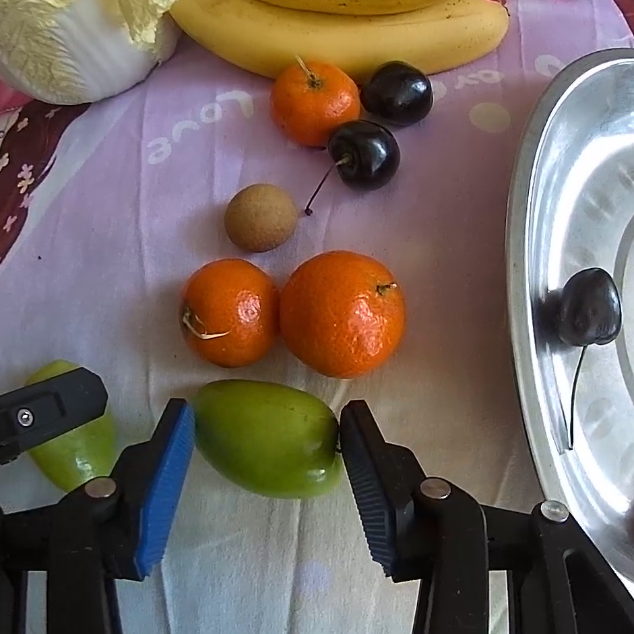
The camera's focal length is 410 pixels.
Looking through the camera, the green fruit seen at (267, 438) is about 4 inches away.
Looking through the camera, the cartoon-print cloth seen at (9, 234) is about 8 inches away.
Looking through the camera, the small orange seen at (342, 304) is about 5 inches away.
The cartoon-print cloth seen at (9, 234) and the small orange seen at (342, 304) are 7 inches apart.
